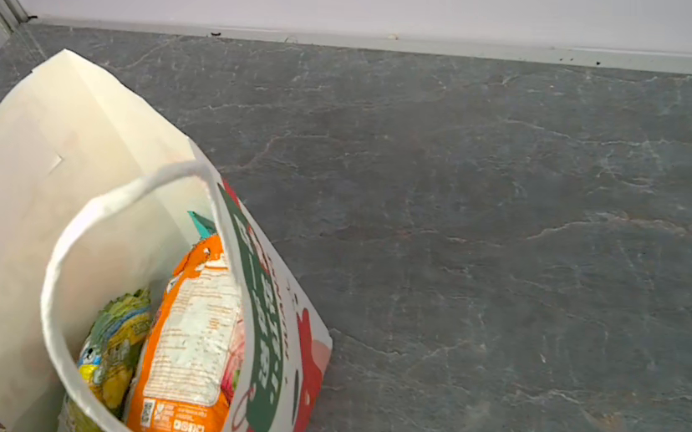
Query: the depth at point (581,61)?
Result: 58.5 cm
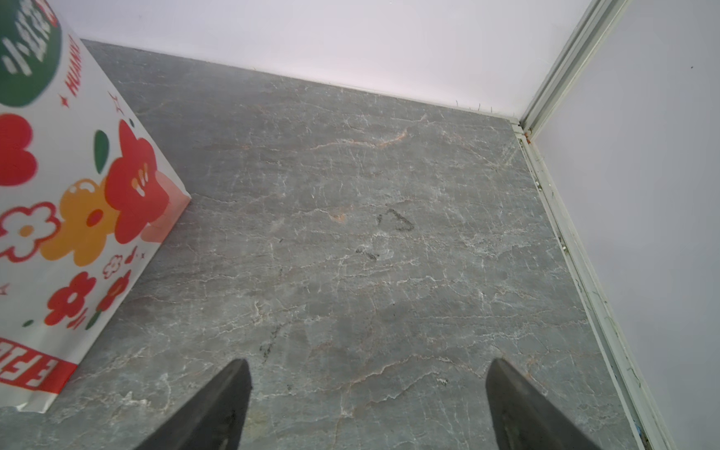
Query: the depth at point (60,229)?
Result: 17.4 cm
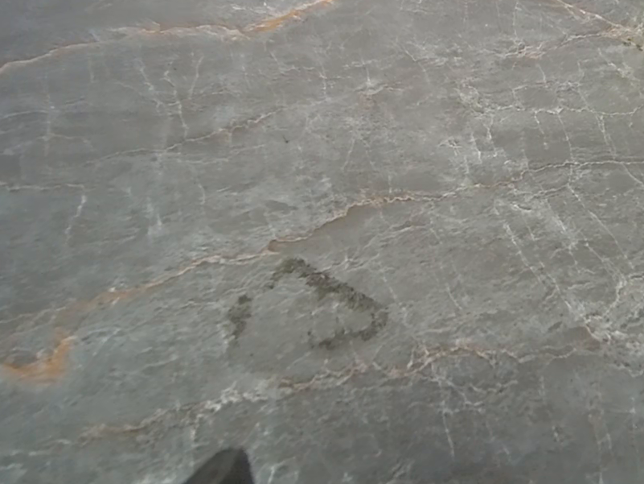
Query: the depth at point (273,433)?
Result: 17.2 cm
